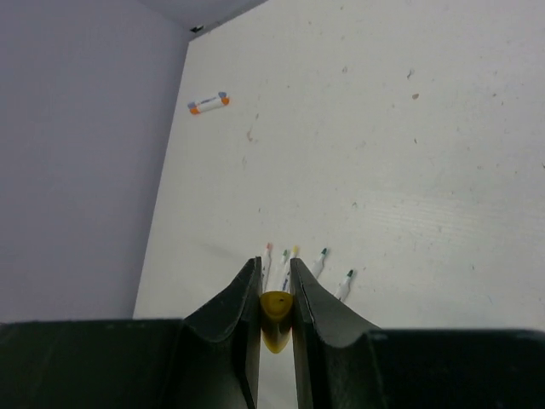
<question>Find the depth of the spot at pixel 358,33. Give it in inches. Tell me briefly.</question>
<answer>About 15.9 in.</answer>
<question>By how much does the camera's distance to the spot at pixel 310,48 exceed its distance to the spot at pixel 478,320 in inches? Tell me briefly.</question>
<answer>It's 7.8 in deeper.</answer>
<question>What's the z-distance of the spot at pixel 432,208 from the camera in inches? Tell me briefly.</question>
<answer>12.1 in.</answer>
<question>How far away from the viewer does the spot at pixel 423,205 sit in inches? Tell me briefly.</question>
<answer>12.3 in or so.</answer>
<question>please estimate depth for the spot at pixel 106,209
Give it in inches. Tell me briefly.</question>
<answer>Its depth is about 28.0 in.</answer>
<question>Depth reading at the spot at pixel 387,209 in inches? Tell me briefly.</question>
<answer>Around 13.4 in.</answer>
